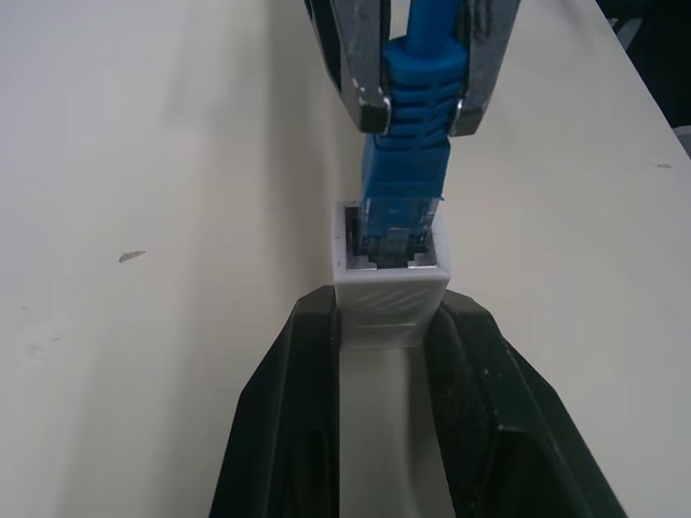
The estimated distance from the white coupler at (391, 288) to the surface at (146, 296) is 2.7 in.
The surface at (288, 117) lies at a distance from the surface at (297, 144) of about 0.5 in.
Comparing the white coupler at (391, 288) and the surface at (366, 364), the smaller distance from the camera belongs to the white coupler at (391, 288).
